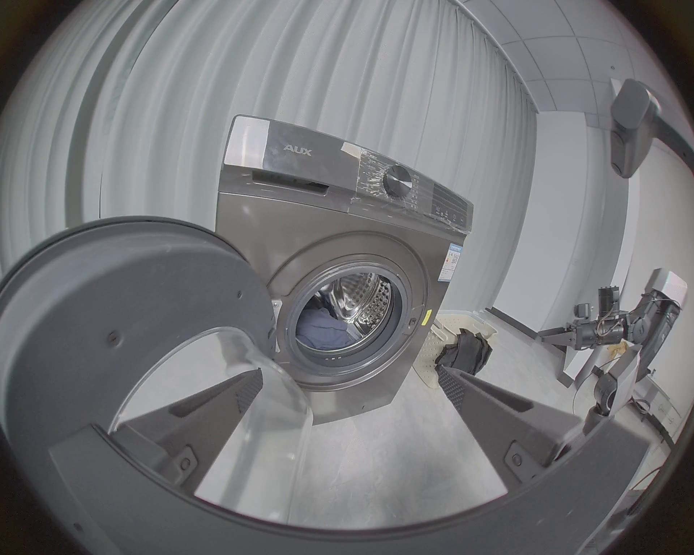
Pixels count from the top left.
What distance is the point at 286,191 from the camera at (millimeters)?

about 270 millimeters

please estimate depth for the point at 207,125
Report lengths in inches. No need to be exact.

about 21 inches

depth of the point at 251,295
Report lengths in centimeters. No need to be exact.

about 20 centimeters

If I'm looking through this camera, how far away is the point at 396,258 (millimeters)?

about 418 millimeters

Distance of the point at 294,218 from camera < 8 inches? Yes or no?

no

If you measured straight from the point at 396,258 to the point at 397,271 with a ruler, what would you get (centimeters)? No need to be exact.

about 3 centimeters

